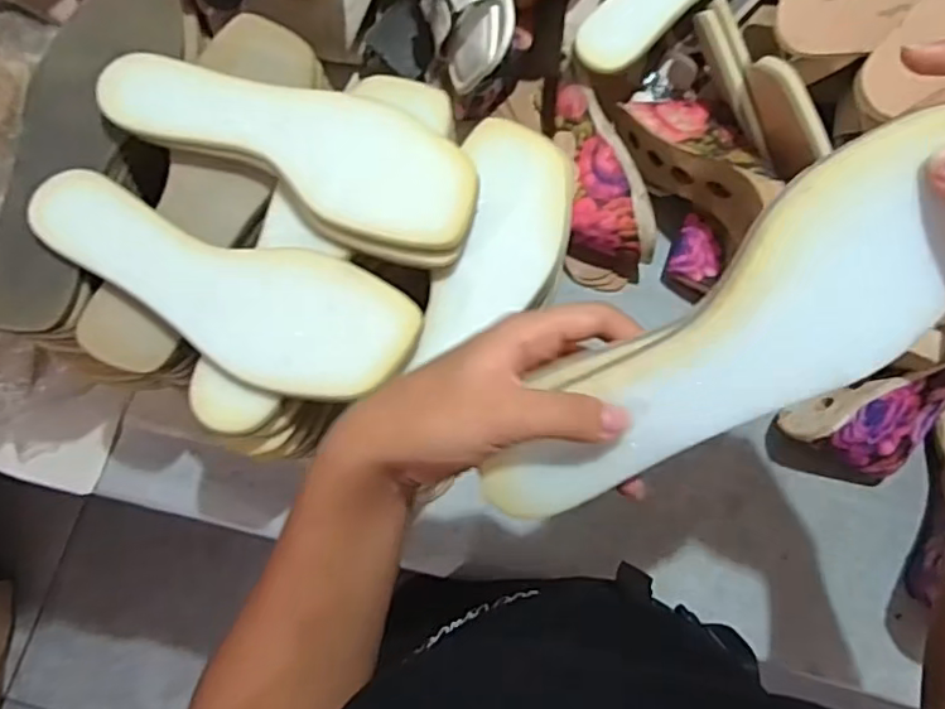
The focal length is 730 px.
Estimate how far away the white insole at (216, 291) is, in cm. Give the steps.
Opposite edges: (28, 222), (410, 357)
Real size ≈ 22.8 cm
Apparent size = √((410 − 28)² + (357 − 222)²) = 405 px
Depth = focal length × real size / apparent size = 730 × 22.8 / 405 = 41.1 cm
